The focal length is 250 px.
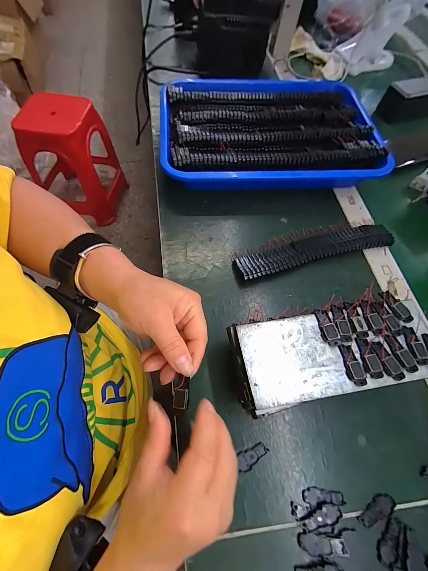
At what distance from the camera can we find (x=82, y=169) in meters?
1.206

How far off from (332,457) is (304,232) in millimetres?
294

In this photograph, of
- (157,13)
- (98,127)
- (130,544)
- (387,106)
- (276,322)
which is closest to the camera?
(130,544)

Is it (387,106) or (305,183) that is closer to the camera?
(305,183)

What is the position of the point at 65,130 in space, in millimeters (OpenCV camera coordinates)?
(-622, -637, 1039)

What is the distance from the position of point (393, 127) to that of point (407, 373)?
57.0 centimetres

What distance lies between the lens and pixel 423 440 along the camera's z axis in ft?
0.893

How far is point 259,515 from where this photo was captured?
0.224 m

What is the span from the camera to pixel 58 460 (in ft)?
0.620

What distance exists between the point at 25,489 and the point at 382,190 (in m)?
0.660

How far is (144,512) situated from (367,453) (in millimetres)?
232

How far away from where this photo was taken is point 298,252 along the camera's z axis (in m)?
0.359

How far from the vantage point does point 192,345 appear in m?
0.220

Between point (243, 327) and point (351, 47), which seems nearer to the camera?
point (243, 327)

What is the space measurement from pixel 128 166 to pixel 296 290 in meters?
1.692

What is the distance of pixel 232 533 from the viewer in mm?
214

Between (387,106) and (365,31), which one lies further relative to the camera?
(365,31)

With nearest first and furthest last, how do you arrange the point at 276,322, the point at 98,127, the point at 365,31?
the point at 276,322 → the point at 365,31 → the point at 98,127

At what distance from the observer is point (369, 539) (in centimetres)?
22.5

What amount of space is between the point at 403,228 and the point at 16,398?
2.015 ft

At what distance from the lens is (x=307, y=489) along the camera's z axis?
23.9 centimetres

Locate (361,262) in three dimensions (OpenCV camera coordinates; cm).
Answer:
(21.2, -3.1, 38.5)

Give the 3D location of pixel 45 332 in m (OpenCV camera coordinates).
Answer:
(-0.147, 0.042, 0.202)
